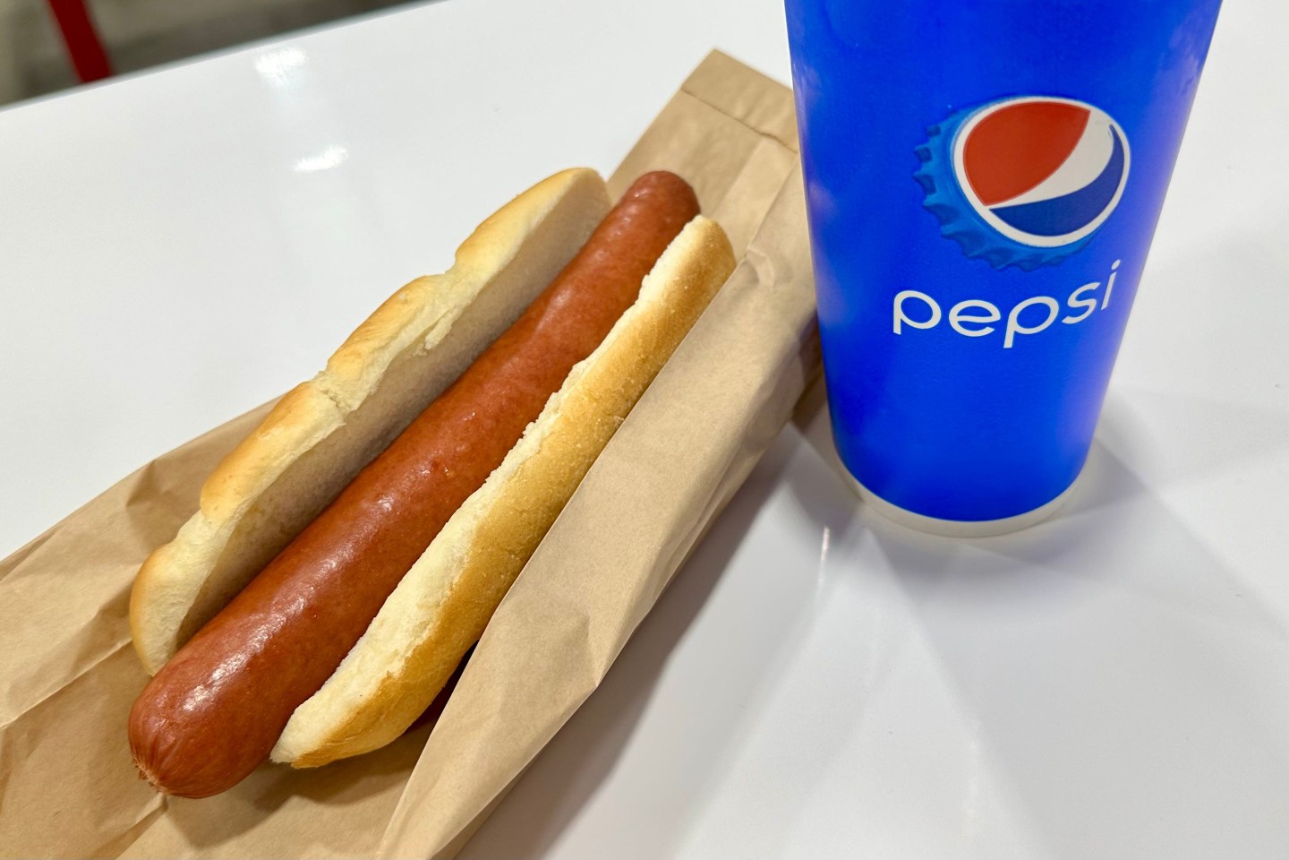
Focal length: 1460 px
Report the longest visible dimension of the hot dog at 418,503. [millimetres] Somewhere around 169 mm.
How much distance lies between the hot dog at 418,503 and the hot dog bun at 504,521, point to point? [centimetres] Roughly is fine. 2 cm or so.
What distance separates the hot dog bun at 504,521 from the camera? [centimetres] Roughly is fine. Roughly 32 cm from the viewpoint.
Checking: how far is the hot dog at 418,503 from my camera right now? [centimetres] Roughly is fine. Estimated at 32 cm.
